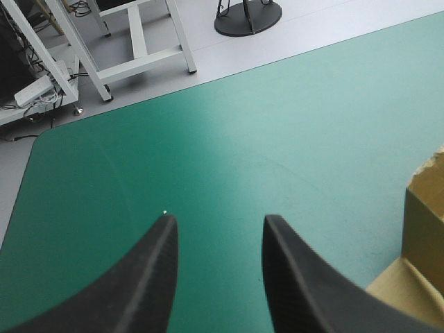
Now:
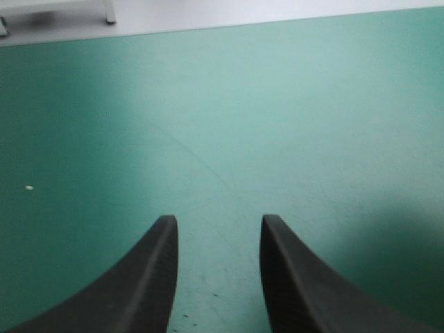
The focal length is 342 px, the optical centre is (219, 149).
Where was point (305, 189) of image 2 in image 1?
[404, 190]
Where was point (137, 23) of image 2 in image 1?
[214, 68]
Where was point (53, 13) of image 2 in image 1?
[144, 74]
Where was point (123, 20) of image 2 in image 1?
[202, 68]
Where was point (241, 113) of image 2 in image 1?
[328, 129]
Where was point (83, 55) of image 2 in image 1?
[185, 103]
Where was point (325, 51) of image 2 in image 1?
[404, 59]
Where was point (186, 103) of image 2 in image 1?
[275, 127]
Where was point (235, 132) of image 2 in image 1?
[325, 147]
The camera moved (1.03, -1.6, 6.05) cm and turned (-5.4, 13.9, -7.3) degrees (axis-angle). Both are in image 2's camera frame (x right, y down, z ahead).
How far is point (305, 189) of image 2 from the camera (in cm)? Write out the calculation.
Match in image 1: (404, 190)
Lens distortion: small
Corrected for the turn = (404, 190) rotated by (5.4, -13.9, 7.3) degrees = (303, 171)
Shift in y = 171 - 189 = -18 px
Pixels from centre = 171 - 149 = 22 px
Depth = (focal length * move down - pixels from centre * move ahead) / shift = (342 * (-1.6) - 22 * 6.05) / (-18) = (-547.2 - 133.1) / (-18) = -680.3 / (-18) = 37.8 cm
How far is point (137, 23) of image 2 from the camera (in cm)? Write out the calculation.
Match in image 1: (214, 68)
Lens distortion: small
Corrected for the turn = (214, 68) rotated by (5.4, -13.9, 7.3) degrees = (141, 24)
Shift in x = 141 - 137 = 4 px, too small to triangulate
Estimated depth ~ 200.2 cm
